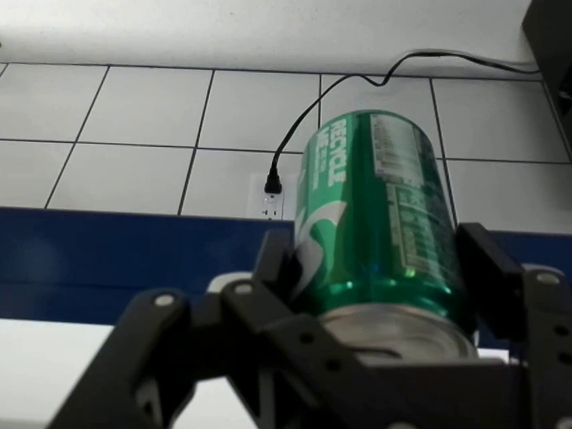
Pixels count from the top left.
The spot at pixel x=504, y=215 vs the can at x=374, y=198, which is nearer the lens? can at x=374, y=198
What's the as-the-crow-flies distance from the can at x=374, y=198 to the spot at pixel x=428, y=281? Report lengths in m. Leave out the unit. 0.03
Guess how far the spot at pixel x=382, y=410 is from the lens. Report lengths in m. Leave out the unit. 0.08
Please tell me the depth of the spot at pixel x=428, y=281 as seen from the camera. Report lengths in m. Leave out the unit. 0.14
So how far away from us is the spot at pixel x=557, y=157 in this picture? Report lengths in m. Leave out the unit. 0.77
